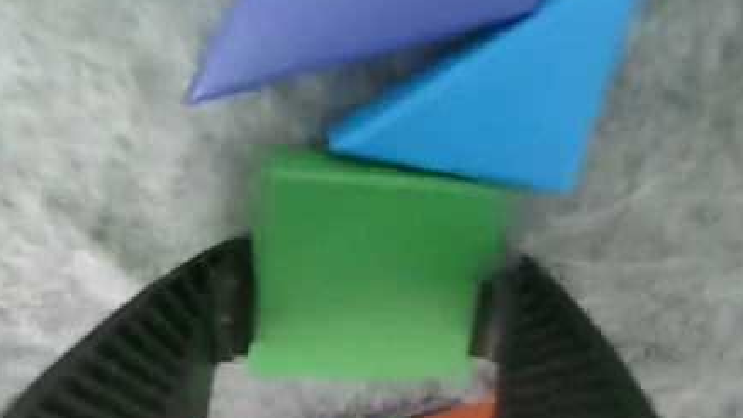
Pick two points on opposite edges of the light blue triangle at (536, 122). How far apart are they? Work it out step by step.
Real span ≈ 2.5 cm
Edge pixels: (482, 38), (573, 181)
Apparent span = sqrt((573 - 482)^2 + (181 - 38)^2) = 169 px
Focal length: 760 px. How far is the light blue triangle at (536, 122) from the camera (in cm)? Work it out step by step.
Depth = focal length * real span / apparent span = 760 * 2.5 / 169 = 11.2 cm
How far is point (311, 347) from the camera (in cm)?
11.7
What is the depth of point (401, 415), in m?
0.132
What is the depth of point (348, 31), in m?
0.100
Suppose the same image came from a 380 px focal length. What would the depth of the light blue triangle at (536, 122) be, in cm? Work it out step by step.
Depth = focal length * real span / apparent span = 380 * 2.5 / 169 = 5.6 cm
